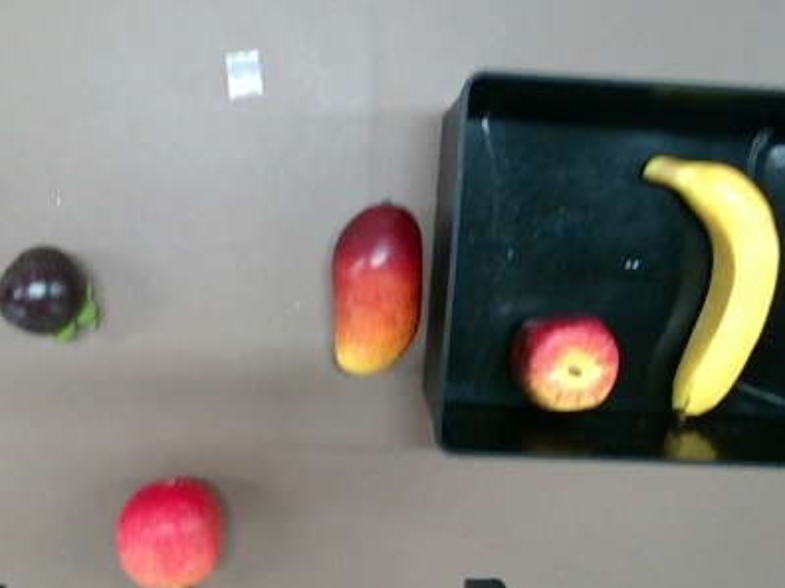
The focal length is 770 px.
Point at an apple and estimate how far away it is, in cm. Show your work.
Position in the image: (563, 355)
Edge pixels: (512, 363), (619, 363)
Span in the image = 619 - 512 = 107 px
Actual span ≈ 7.1 cm
Distance = focal length * actual span / span in the image = 770 * 7.1 / 107 = 51.1 cm
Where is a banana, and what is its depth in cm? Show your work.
Position in the image: (734, 212)
Edge pixels: (705, 161), (733, 382)
Span in the image = sqrt((733 - 705)^2 + (382 - 161)^2) = 223 px
Actual span ≈ 16.2 cm
Distance = focal length * actual span / span in the image = 770 * 16.2 / 223 = 55.9 cm
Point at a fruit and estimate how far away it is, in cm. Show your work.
Position in the image: (377, 256)
Edge pixels: (376, 204), (376, 373)
Span in the image = 373 - 204 = 169 px
Actual span ≈ 11.7 cm
Distance = focal length * actual span / span in the image = 770 * 11.7 / 169 = 53.3 cm
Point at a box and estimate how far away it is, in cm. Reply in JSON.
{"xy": [550, 226], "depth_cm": 57.0}
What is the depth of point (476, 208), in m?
0.566
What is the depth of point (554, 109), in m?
0.536
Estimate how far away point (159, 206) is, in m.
0.560
